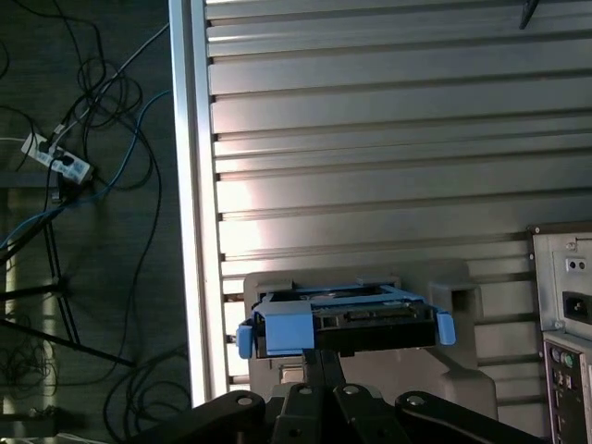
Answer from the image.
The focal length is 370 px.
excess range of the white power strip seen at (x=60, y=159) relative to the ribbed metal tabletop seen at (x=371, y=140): 80.7 cm
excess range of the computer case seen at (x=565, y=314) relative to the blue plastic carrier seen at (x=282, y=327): 12.9 cm
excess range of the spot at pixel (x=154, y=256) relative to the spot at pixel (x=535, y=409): 83.7 cm
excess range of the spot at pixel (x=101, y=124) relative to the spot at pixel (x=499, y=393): 85.6 cm
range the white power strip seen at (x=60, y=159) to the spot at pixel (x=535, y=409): 134.7 cm
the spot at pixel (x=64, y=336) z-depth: 118.4 cm
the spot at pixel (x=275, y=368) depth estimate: 33.8 cm
